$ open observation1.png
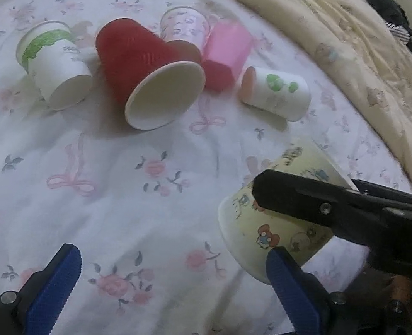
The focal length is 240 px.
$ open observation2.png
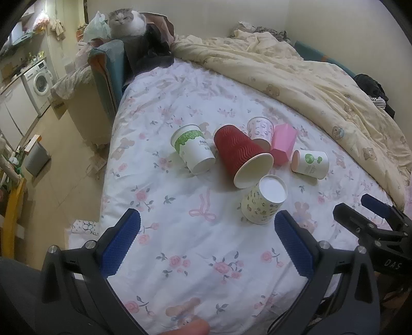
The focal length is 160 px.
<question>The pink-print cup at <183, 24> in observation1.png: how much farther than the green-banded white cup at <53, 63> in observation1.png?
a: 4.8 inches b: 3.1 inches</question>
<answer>b</answer>
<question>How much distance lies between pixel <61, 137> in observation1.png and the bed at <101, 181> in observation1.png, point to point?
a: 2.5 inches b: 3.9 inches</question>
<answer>a</answer>
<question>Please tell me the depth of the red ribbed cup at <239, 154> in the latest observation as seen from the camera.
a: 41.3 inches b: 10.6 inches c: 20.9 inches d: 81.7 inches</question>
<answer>b</answer>
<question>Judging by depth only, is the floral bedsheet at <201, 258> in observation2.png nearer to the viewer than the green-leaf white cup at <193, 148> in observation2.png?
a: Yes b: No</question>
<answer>a</answer>
